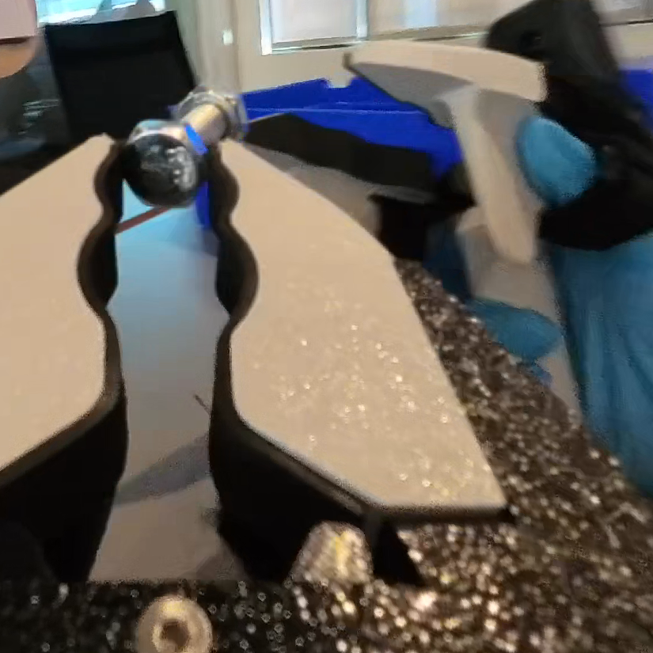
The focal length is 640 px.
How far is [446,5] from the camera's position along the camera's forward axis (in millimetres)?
3942

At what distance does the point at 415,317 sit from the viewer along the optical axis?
92 millimetres

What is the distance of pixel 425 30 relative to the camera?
401.8 cm

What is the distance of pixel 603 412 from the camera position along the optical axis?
240 mm

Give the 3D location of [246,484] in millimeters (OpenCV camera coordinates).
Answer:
(-10, 17, 78)

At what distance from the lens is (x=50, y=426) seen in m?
0.068

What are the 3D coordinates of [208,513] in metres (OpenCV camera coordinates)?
(-0.042, 0.061, 0.231)

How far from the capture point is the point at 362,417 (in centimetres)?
7.8

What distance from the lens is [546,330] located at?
8.90 inches

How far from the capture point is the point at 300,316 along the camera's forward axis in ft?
0.289

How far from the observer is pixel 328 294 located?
0.092 m

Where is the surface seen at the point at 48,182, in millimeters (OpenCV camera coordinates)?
(-47, -24, 101)
